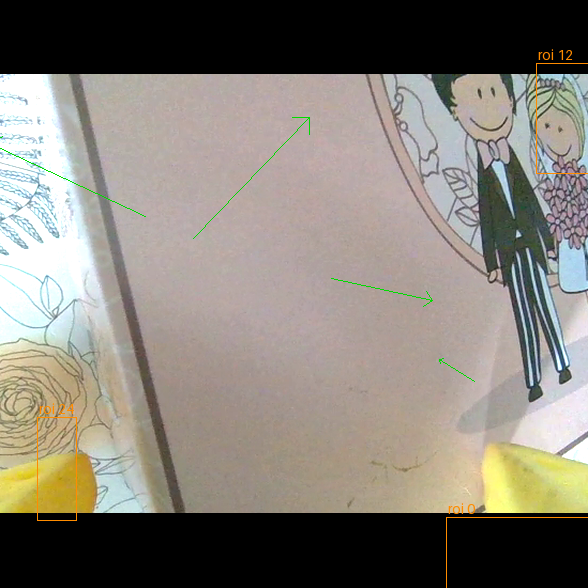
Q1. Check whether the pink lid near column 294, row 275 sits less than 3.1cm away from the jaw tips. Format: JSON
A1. {"result": false}

